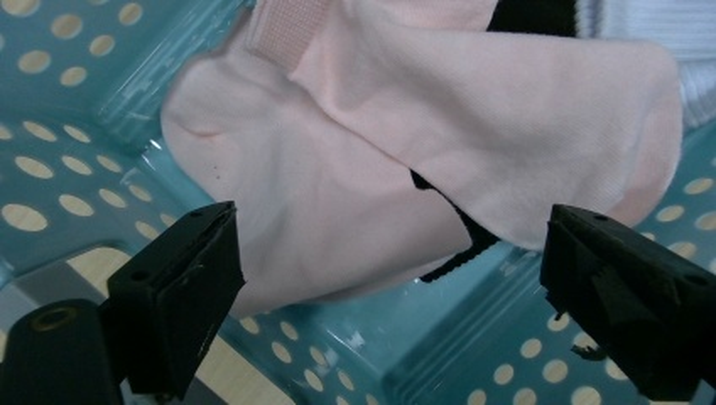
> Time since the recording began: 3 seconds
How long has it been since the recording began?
It has been 3 seconds since the recording began.
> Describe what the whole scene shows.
Pale pink socks lie in a teal plastic basket, with some black and white fabric near them. Two black gripper fingers reach in from the lower left and lower right. A light wood-like surface shows beneath the basket.
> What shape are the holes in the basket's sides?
The holes are round, looking oval where the sides are seen at an angle.
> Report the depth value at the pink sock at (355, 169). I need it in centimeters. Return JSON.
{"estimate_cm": 13.6}
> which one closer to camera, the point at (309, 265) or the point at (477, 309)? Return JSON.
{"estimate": "point at (309, 265)"}
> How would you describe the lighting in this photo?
Rather dim and muted
